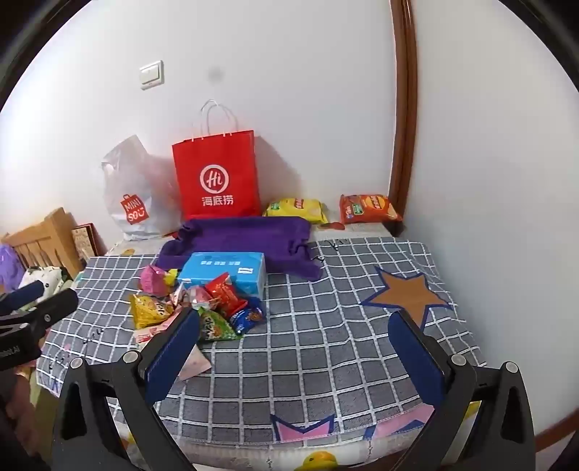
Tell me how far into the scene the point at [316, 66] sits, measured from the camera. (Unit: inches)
About 19.6in from the camera.

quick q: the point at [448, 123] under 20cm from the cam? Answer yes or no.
No.

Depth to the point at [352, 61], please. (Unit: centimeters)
48.7cm from the camera.

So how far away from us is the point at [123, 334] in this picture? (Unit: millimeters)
It's about 298mm away.

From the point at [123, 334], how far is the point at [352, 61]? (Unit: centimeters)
About 89.3cm.

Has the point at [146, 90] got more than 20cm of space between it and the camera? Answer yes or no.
Yes.

